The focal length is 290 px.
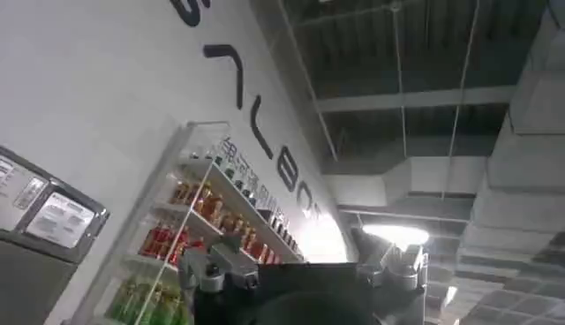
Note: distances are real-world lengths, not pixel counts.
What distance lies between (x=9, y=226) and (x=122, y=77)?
144.7cm

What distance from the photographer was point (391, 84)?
3.81m

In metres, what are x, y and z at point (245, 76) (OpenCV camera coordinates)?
(-0.405, -0.929, 2.956)

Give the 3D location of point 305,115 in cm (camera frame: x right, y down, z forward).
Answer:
(29.4, -81.6, 451.1)

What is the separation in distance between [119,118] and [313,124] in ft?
11.65

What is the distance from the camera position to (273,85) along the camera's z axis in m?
3.51

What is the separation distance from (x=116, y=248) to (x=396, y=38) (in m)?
3.48

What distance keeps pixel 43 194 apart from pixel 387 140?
5.16 m

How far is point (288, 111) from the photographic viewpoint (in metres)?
3.94

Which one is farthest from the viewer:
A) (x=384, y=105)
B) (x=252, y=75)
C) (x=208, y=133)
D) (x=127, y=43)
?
(x=384, y=105)

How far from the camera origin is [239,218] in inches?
90.96

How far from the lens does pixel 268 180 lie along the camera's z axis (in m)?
3.44

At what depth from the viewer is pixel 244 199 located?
215.5 cm

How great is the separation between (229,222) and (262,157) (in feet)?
4.06

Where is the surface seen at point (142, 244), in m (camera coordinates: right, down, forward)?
(-0.869, 0.459, 1.761)

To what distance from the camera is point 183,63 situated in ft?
7.05

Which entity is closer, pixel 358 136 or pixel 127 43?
pixel 127 43

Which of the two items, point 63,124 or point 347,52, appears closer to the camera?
point 63,124

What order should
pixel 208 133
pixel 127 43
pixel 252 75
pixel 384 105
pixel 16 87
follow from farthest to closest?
pixel 384 105, pixel 252 75, pixel 208 133, pixel 127 43, pixel 16 87

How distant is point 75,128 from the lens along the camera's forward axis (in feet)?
4.83

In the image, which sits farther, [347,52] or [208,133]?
[347,52]

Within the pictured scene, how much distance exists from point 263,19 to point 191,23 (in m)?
1.28

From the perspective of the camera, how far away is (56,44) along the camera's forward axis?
1396 millimetres
